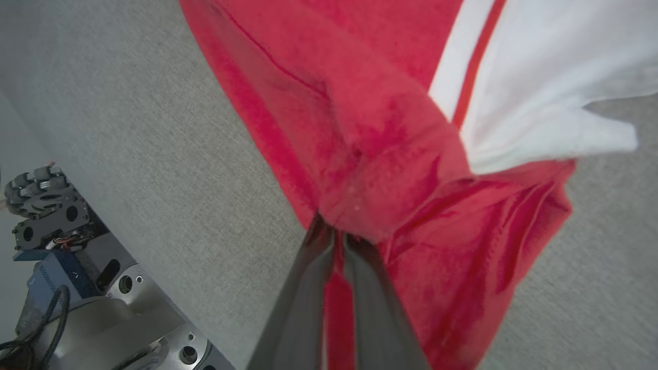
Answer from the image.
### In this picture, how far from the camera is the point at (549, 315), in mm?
roughly 99 millimetres

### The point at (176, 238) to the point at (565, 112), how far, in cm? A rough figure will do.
roughly 20 centimetres

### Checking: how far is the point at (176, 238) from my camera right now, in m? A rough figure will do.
roughly 0.14 metres

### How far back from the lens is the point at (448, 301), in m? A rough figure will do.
roughly 0.11 metres

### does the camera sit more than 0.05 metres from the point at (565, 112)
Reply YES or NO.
YES

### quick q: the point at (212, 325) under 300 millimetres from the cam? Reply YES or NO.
YES

